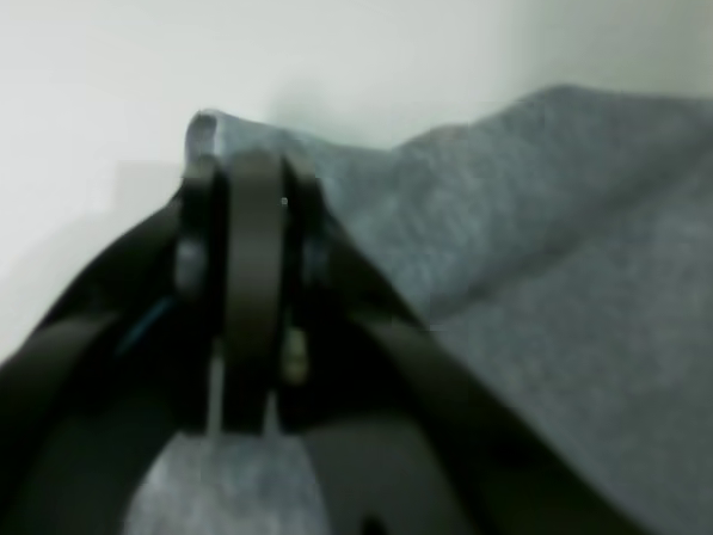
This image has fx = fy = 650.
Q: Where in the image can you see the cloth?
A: (669,297)
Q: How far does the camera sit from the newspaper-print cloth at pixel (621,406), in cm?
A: I can't see the newspaper-print cloth here.
